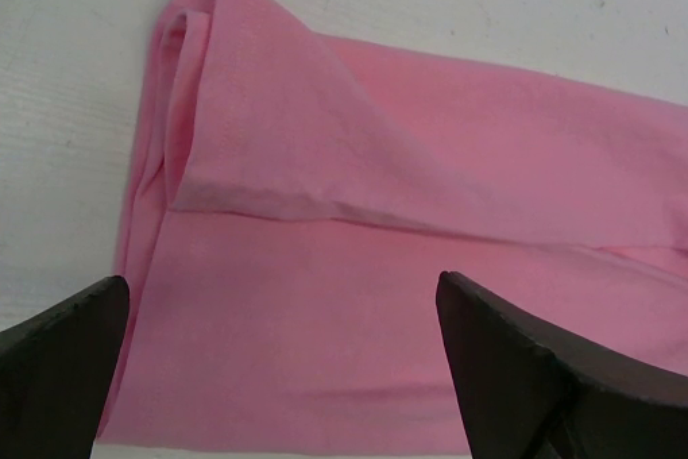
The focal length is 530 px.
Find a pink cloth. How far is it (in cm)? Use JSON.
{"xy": [317, 173], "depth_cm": 22.6}
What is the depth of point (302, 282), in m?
0.249
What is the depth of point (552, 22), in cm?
30.6
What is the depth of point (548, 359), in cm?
8.5
